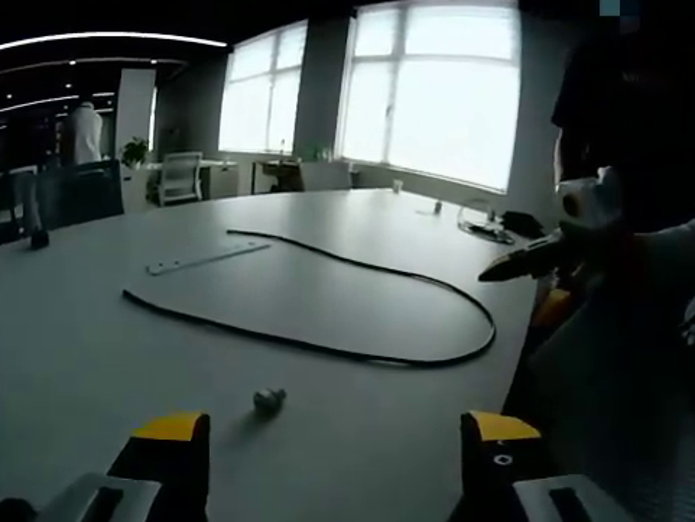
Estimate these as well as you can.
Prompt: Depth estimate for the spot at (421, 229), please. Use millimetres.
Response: 1098 mm

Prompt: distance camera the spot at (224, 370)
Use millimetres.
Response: 305 mm

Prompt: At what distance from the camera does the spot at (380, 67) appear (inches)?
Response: 104.5 in

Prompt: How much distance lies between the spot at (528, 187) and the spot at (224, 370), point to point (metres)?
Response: 2.313 m

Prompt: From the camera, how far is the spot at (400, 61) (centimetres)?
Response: 249.7 cm

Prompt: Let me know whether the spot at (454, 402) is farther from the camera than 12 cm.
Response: Yes

